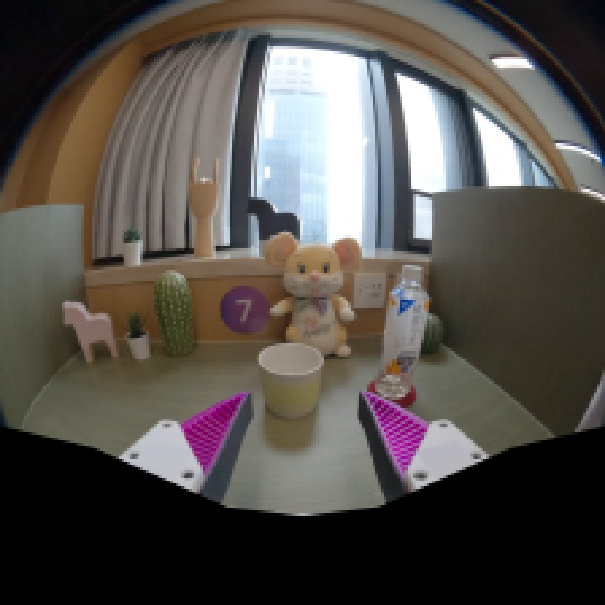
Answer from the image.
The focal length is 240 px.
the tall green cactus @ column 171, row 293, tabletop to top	17.5 centimetres
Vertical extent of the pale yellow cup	8.6 centimetres
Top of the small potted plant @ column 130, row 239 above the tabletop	28.9 centimetres
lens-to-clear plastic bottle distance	30.8 centimetres
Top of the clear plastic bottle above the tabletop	20.8 centimetres
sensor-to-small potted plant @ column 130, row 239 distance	46.3 centimetres
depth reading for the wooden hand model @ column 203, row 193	53.3 centimetres
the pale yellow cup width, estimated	7.6 centimetres
